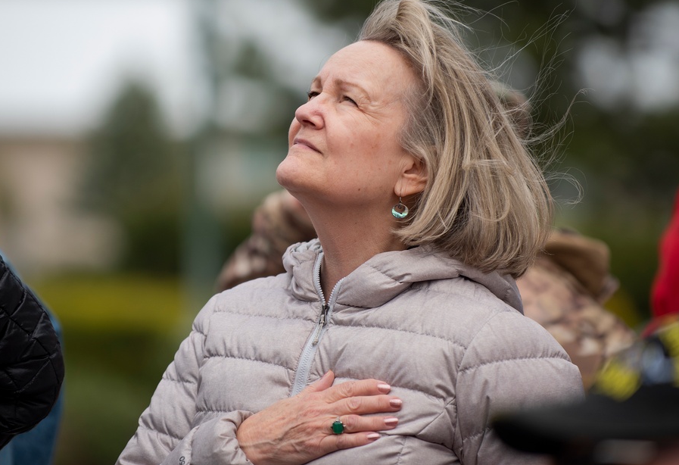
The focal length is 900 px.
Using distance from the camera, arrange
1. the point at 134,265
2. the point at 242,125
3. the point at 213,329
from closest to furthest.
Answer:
the point at 213,329
the point at 242,125
the point at 134,265

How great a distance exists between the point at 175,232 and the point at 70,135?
146 ft

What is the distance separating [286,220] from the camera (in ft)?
12.5

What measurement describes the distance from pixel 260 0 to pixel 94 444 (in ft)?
21.6

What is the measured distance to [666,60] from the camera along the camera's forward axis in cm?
1303

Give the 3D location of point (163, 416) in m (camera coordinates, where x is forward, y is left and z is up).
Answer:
(2.51, 0.49, -0.51)

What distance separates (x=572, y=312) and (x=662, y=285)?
593 mm

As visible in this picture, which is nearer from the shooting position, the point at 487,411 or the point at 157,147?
the point at 487,411

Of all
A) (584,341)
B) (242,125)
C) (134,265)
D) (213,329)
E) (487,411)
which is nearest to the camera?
(487,411)

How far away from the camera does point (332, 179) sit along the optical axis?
2.40m

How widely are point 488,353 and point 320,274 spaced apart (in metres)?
0.59

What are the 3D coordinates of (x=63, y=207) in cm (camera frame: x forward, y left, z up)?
(4654, 1433, 132)

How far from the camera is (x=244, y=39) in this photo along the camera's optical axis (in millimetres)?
11981

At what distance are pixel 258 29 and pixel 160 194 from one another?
928 cm

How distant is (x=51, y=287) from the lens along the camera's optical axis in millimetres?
15254

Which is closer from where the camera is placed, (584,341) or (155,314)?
(584,341)

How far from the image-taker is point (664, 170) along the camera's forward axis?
43.3ft

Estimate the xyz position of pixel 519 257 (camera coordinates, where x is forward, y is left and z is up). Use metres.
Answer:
(2.43, -0.48, -0.07)

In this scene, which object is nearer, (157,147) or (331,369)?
(331,369)

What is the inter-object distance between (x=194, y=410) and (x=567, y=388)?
1.01 m

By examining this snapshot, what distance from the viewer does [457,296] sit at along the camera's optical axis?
2323 mm

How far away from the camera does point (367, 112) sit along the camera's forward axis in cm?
246

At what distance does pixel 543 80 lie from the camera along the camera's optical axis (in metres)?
2.77
